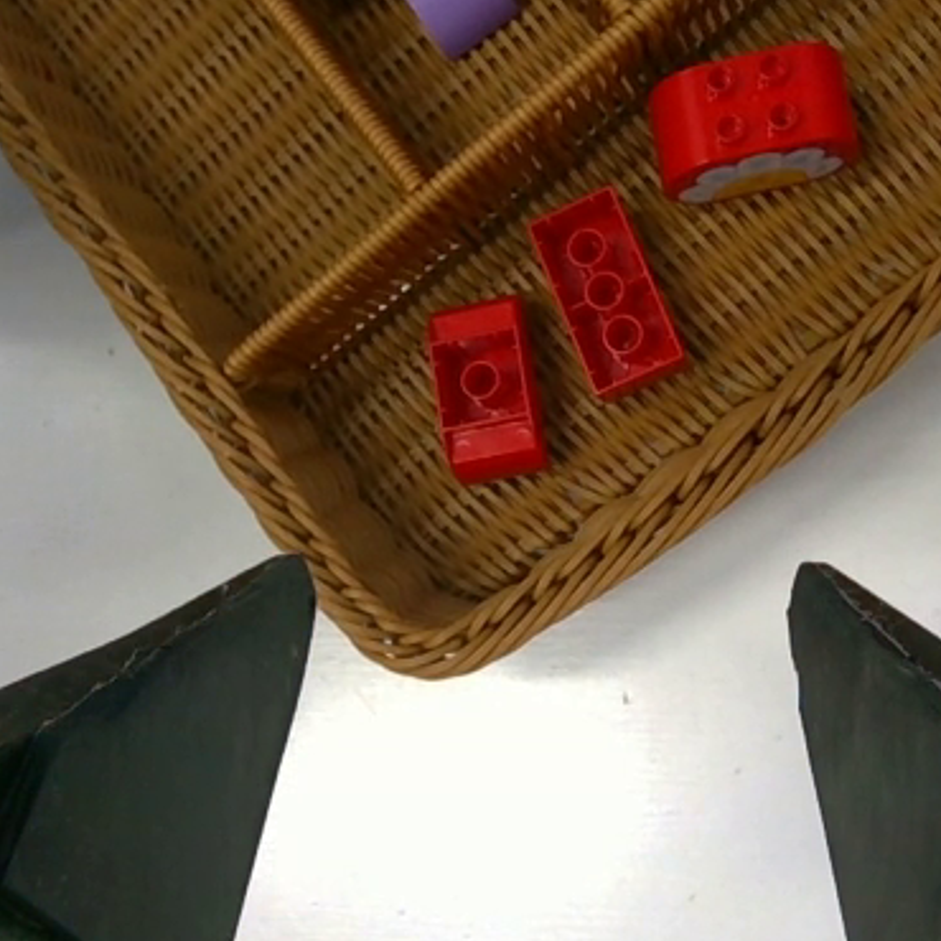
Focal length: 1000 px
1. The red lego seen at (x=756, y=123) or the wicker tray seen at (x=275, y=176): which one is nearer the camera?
The red lego.
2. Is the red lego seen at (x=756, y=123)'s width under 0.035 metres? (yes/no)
No.
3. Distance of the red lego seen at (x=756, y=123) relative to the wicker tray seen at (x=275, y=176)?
18.4 centimetres.
